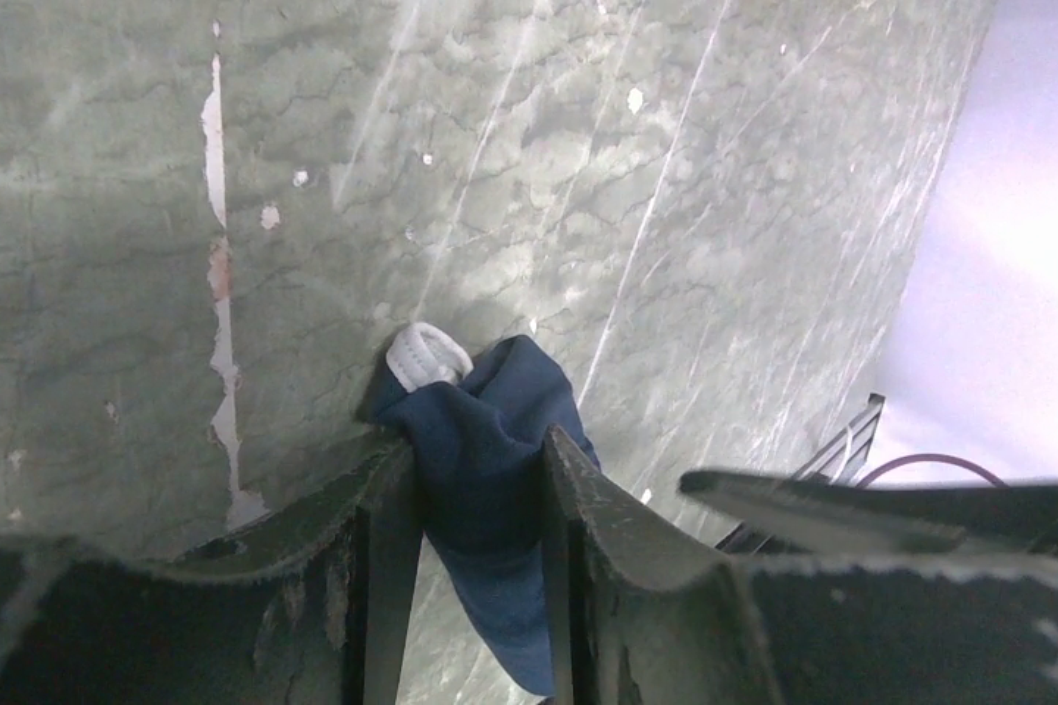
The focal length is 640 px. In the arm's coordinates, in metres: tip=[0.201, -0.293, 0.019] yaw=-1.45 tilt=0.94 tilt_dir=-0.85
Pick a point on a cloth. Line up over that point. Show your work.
Cloth: pixel (475, 422)
Going straight down, the gripper lands at: (442, 414)
Gap right in the picture ≈ -0.009 m, after correcting for the viewing angle (in raw pixels, the point is right of the landing spot)
Gap up in the picture ≈ 0.010 m
Picture right, in the arm's axes = (cos(yaw), sin(yaw)) = (cos(-1.45), sin(-1.45)) = (0.121, -0.993)
Picture up, in the arm's axes = (-sin(yaw), cos(yaw)) = (0.993, 0.121)
Move = gap right × picture right + gap up × picture up = -0.009 × (0.121, -0.993) + 0.010 × (0.993, 0.121) = (0.009, 0.010) m
New position = tip + move = (0.201, -0.293) + (0.009, 0.010) = (0.210, -0.283) m
Distance to move = √(0.009² + 0.010²) = 0.013 m
Lined up to begin with (within 0.02 m)? 0.013 < 0.02, so yes
